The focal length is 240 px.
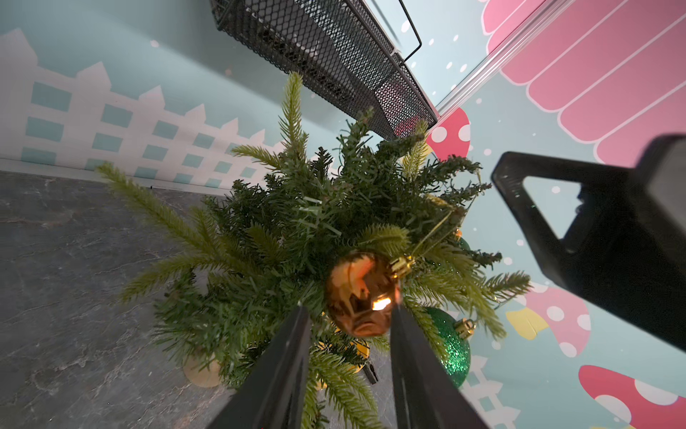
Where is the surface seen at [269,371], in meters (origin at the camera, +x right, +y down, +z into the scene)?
(-0.020, 0.040, 0.063)

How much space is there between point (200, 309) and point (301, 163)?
111 millimetres

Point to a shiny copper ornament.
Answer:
(362, 292)

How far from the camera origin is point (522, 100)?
2.030ft

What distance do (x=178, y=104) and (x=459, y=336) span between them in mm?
445

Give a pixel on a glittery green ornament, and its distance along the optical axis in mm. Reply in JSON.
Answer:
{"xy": [451, 345], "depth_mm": 171}

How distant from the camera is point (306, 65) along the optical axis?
23.2cm

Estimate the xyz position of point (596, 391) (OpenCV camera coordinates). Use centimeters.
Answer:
(55.5, 37.8, 52.8)

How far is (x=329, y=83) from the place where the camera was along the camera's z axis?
26.1 centimetres

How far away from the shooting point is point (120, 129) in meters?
0.347

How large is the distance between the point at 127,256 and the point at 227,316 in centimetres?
30.3

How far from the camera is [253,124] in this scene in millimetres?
440

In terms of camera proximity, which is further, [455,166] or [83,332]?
[83,332]

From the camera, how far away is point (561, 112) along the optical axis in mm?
573

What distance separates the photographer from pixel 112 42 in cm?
27.8

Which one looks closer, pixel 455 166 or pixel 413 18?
pixel 455 166

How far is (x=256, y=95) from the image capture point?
0.405 metres

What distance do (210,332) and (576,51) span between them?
869 millimetres

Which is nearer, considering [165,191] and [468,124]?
[165,191]
